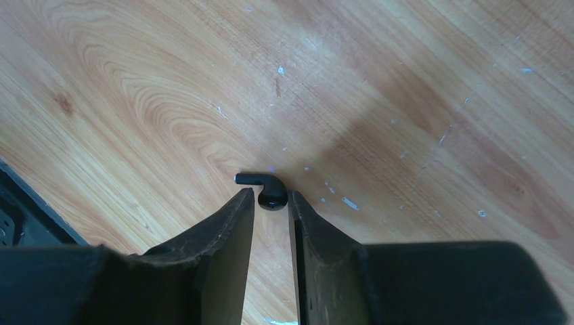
Quick one: fingertip distance to the small black earbud? About 3 mm
